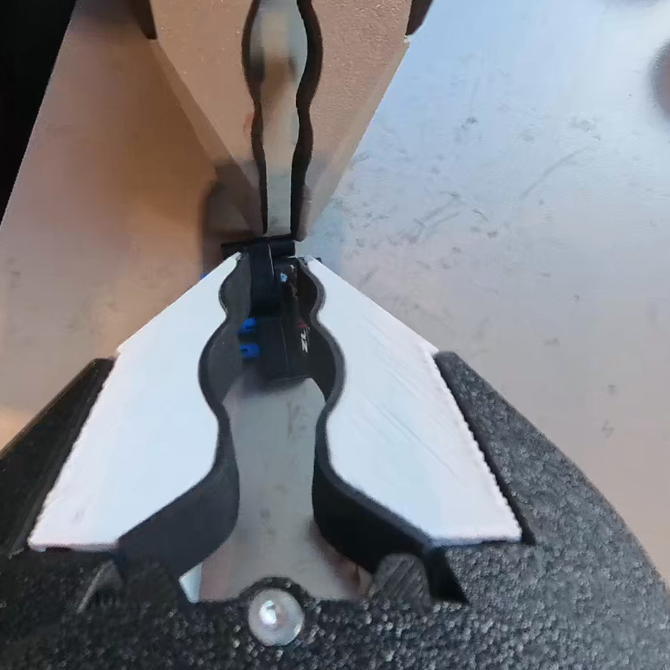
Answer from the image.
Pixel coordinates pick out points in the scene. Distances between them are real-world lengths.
distance from point x=434, y=591 to point x=443, y=324 is roughly 11cm
Point x=444, y=379 appears at a camera distance of 9cm.
Of point x=288, y=87 and point x=564, y=519, the one nearer the lens is point x=564, y=519.
The z-distance from the camera to point x=149, y=508 is 7cm.
Along the camera's viewing axis, point x=434, y=591 is 7cm out.
Point x=322, y=119 and point x=288, y=87 sit about 5cm from each other.
